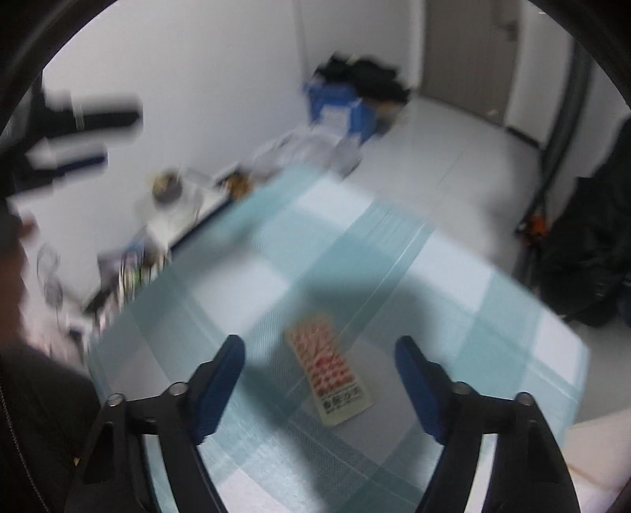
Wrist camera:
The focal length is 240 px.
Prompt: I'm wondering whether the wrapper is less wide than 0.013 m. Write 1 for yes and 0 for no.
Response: 0

